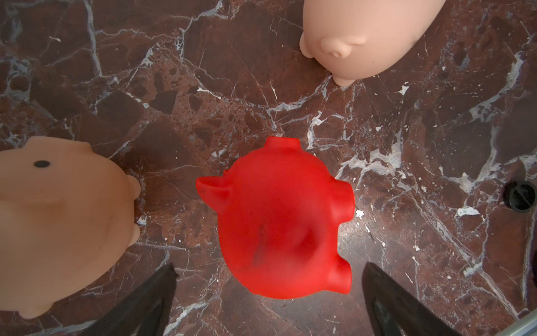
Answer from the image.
Horizontally in the photo, is the path from the red piggy bank at x=278, y=201 to the peach-tan plastic piggy bank at x=70, y=229 to the right or to the left? Return JSON. Answer: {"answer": "left"}
Is the width of the red piggy bank at x=278, y=201 under 0.2 meters? Return JSON. Answer: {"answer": true}
